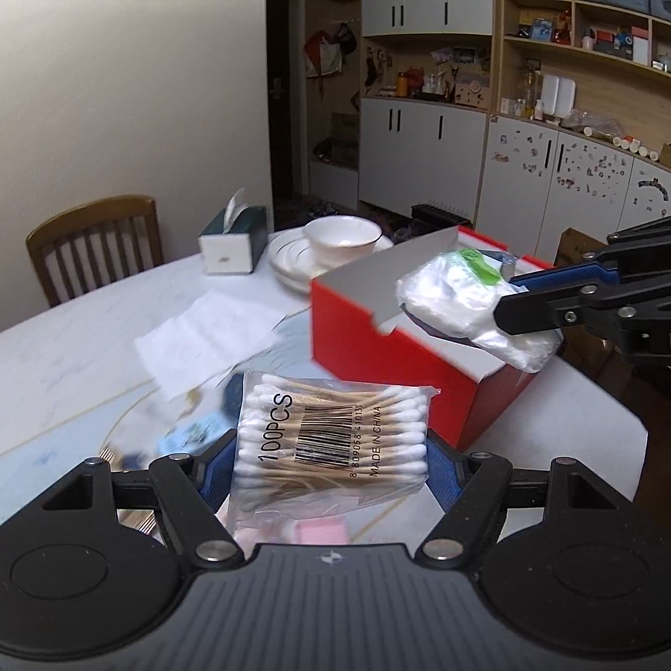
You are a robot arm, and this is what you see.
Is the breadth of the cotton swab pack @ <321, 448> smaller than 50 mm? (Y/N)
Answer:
N
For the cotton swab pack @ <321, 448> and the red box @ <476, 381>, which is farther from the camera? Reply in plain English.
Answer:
My answer is the red box.
